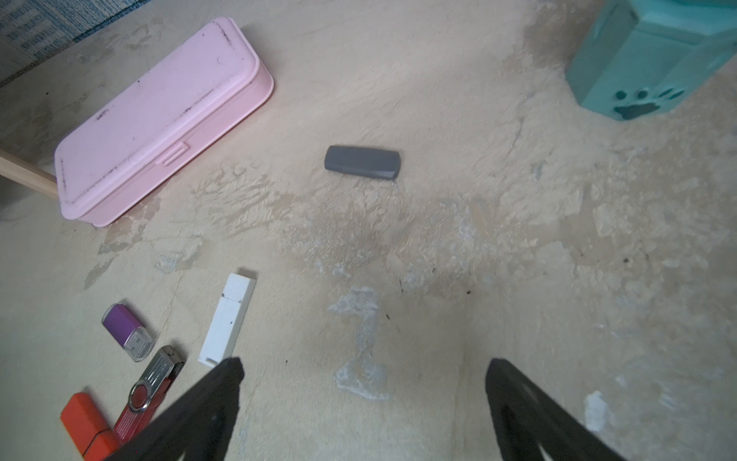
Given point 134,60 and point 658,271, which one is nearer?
point 658,271

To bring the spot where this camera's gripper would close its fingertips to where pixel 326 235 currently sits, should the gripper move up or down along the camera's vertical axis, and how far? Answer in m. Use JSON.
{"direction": "up", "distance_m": 0.046}

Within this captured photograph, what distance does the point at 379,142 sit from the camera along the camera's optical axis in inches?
7.57

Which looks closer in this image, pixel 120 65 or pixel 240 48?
pixel 240 48

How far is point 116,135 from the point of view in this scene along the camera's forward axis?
22.1 centimetres

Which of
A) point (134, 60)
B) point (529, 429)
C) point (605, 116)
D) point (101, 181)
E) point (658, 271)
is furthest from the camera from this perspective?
point (134, 60)

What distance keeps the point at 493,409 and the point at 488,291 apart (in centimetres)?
6.6

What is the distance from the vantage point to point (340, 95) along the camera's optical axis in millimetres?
214

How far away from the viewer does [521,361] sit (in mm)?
134

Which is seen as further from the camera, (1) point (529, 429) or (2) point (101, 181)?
(2) point (101, 181)

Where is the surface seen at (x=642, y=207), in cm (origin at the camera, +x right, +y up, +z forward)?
(15.2, 1.1, 14.0)

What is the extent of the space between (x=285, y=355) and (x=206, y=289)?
0.081m

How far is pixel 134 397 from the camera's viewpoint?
0.171 m

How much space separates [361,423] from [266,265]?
111 mm

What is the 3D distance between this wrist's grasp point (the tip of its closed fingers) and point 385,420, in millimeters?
67

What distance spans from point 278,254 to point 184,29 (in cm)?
29.8

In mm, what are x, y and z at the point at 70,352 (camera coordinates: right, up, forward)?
(-237, -93, 208)

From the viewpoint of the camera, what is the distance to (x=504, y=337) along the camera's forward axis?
0.139m

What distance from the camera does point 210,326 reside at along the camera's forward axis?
0.175m

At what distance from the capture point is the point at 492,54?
0.190 metres

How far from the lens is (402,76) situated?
204mm

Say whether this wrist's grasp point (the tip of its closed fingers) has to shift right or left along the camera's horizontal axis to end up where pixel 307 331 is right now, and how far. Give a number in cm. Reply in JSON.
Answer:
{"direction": "left", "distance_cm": 3.7}

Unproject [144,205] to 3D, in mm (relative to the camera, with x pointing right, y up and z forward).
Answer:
(-198, 19, 233)

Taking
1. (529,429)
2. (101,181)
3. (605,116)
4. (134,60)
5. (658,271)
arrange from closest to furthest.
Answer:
(529,429), (658,271), (605,116), (101,181), (134,60)

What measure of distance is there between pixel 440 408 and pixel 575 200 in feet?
0.435

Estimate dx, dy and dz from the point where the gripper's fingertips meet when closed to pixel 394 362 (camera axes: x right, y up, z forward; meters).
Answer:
(0.017, -0.021, 0.053)

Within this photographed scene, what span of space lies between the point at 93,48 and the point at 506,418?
21.80 inches
